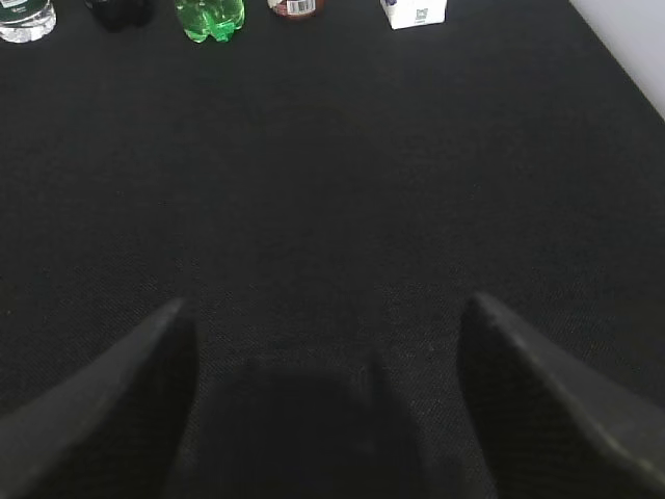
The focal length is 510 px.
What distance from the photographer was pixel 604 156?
34.4cm

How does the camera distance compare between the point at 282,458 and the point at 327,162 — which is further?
the point at 327,162

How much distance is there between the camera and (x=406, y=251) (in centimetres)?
30.4

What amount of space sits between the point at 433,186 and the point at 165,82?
0.229 meters

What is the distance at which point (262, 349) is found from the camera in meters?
0.270

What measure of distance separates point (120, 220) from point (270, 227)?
0.096 meters

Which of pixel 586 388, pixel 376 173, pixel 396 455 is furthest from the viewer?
pixel 376 173

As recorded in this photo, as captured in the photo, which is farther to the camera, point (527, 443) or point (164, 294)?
point (164, 294)

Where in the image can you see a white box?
(415, 11)

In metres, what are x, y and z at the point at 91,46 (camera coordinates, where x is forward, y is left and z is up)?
(0.438, 0.207, 0.157)

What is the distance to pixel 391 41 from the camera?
0.429 meters

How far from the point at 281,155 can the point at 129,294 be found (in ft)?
0.441

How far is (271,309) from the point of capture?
11.16 inches

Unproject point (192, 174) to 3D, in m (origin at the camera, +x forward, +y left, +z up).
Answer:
(0.345, 0.096, 0.038)

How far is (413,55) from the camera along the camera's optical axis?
1.366 ft

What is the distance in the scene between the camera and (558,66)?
40.2 cm

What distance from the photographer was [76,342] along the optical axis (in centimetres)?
27.5

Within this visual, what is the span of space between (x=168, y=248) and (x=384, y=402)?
0.156 m
